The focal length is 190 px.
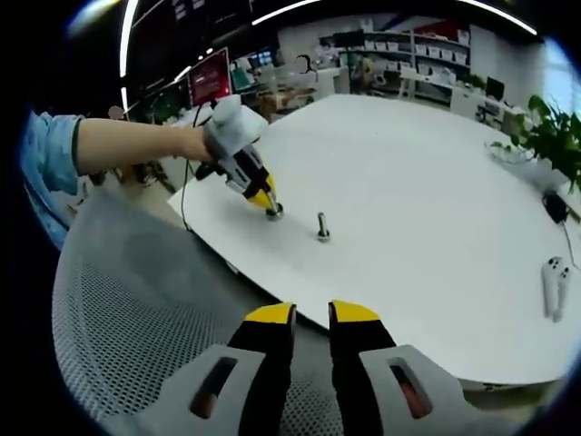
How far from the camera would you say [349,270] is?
28.0 centimetres

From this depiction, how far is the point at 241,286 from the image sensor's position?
0.986 feet

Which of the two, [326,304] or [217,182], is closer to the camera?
[326,304]

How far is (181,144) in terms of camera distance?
24.2 centimetres

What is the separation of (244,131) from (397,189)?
0.33 meters

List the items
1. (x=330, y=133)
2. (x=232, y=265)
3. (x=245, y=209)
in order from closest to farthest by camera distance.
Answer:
(x=232, y=265) → (x=245, y=209) → (x=330, y=133)

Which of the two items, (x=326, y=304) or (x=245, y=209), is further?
(x=245, y=209)

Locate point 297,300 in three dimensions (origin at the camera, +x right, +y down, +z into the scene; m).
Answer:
(-0.008, 0.119, 0.262)

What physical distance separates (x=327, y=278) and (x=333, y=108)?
0.89 metres

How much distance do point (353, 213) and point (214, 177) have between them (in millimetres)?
454

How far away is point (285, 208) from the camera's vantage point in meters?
0.40

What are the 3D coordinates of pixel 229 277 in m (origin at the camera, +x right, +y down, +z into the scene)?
(-0.131, 0.106, 0.314)

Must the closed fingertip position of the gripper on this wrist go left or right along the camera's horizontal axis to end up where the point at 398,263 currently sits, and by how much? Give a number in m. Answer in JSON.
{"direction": "right", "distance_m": 0.139}

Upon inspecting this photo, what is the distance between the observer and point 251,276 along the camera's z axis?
0.987 feet

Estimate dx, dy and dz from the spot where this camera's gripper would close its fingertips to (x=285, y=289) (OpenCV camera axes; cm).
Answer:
(-3.7, 5.2, 14.9)

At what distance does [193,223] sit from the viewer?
429 millimetres

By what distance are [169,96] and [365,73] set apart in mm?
4334

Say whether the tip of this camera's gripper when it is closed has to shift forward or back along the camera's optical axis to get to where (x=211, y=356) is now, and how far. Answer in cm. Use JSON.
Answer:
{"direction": "back", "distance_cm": 7.7}

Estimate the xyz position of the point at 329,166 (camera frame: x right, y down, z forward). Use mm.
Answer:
(68, -133, 479)

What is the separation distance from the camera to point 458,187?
0.35m

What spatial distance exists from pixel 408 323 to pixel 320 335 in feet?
0.40

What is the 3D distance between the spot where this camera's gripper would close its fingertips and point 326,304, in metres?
0.14

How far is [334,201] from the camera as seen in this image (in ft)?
1.28

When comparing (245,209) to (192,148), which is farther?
(245,209)

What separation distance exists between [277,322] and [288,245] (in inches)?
9.98

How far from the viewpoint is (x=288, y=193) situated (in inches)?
17.13

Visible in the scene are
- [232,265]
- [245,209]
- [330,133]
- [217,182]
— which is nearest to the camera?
[232,265]
